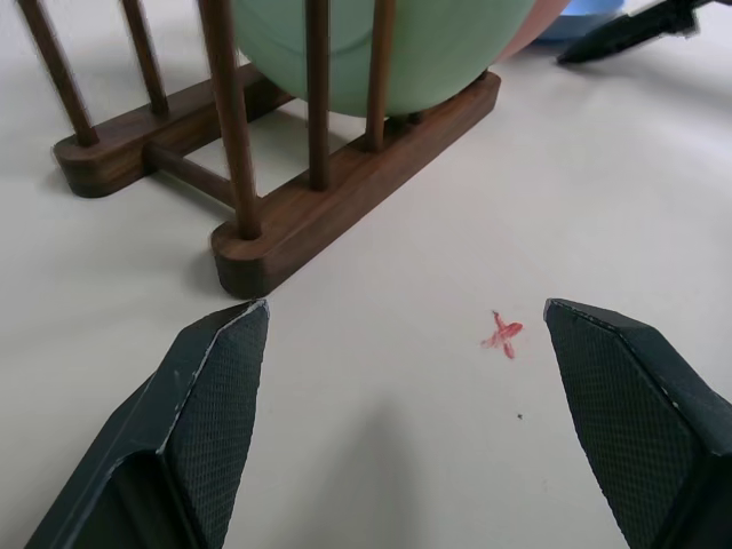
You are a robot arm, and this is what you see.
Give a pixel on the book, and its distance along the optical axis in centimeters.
No book in this image.
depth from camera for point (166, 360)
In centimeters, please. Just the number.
7.0
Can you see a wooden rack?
Yes.
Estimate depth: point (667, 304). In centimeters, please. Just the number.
17.2
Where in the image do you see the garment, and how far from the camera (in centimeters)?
Garment not visible.
